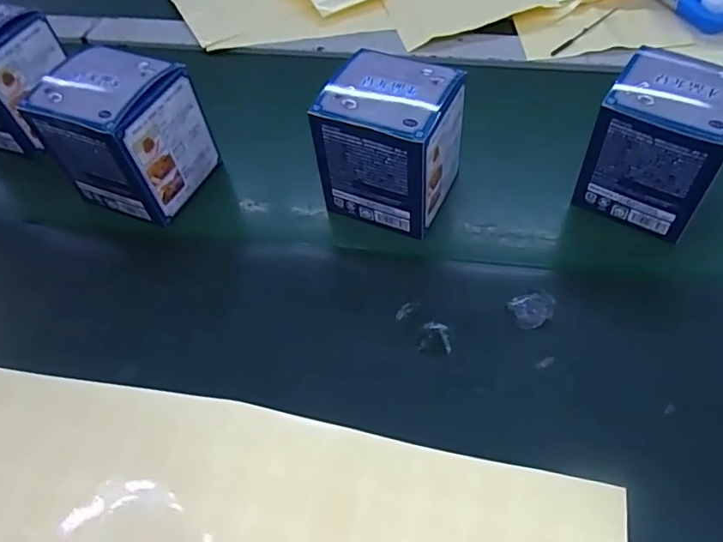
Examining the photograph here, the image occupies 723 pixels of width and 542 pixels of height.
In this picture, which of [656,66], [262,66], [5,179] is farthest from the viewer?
[262,66]

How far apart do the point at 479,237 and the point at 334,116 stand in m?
0.138

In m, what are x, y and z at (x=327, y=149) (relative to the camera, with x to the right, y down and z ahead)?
(-0.023, -0.083, 0.367)

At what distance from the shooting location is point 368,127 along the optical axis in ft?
1.100

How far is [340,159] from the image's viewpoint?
36.8 cm

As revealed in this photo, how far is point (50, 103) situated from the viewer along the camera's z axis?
373mm

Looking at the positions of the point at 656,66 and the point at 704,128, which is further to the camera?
the point at 656,66

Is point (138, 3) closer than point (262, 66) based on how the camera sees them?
No

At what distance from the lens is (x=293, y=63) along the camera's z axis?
0.623 m

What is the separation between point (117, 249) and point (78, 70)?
0.438 ft

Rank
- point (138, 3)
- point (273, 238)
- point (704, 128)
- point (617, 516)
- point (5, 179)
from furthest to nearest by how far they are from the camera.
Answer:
point (138, 3)
point (5, 179)
point (273, 238)
point (704, 128)
point (617, 516)

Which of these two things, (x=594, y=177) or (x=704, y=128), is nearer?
(x=704, y=128)

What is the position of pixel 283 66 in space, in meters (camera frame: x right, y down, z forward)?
(-0.089, -0.235, 0.622)

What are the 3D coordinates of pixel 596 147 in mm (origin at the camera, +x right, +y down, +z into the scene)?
(163, -85, 358)

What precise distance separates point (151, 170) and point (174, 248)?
7.0 cm

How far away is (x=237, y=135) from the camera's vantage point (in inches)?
25.18

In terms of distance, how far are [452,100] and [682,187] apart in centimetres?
16.3

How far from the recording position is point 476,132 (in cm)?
56.3

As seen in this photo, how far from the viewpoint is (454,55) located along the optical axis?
0.526 m

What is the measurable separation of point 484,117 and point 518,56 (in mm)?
69

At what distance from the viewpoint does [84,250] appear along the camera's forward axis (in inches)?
17.25

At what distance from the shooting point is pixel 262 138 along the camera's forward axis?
65.3 centimetres

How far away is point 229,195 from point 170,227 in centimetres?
5.2
